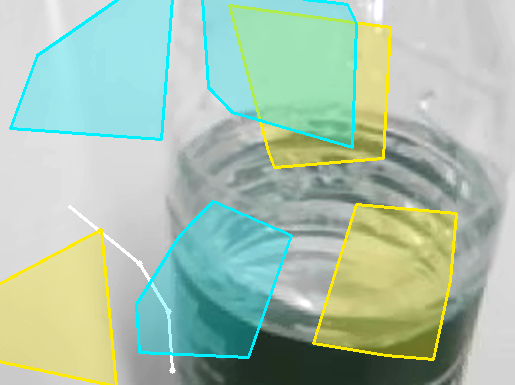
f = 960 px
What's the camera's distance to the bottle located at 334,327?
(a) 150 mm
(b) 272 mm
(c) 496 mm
(a)
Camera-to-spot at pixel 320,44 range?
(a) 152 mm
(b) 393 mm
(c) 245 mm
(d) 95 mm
(b)
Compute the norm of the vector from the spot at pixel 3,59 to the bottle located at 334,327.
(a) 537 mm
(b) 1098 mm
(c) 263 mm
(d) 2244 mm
(c)
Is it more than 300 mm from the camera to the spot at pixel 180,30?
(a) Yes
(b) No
(a)
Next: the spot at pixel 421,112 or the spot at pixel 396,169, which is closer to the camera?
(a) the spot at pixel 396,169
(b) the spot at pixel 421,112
(a)
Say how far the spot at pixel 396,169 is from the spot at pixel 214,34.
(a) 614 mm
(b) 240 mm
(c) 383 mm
(b)
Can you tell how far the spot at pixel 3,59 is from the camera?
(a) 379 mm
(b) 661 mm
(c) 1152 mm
(a)
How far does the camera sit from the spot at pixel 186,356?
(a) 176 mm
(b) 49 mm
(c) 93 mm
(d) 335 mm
(a)
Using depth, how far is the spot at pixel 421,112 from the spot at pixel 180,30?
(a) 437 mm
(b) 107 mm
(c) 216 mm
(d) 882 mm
(b)
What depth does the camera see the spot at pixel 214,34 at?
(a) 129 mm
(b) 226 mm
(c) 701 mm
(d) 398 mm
(d)
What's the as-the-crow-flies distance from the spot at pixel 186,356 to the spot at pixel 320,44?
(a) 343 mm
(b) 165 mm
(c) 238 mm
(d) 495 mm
(c)
